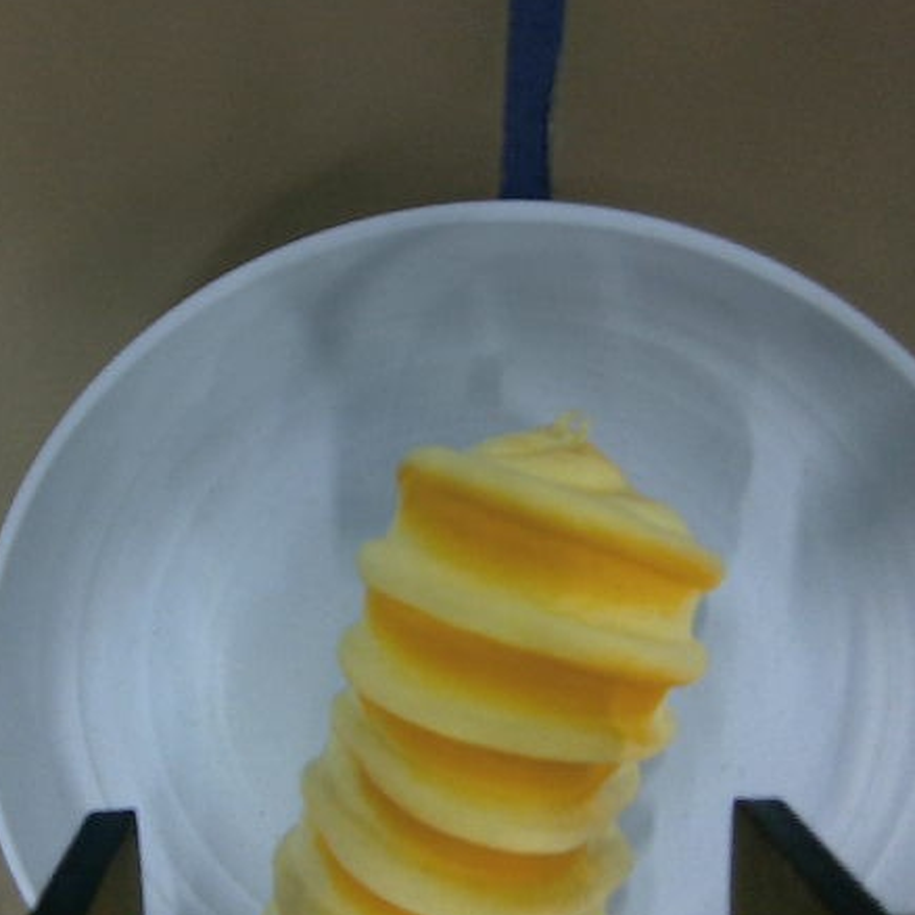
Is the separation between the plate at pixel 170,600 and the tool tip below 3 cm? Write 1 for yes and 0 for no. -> 0
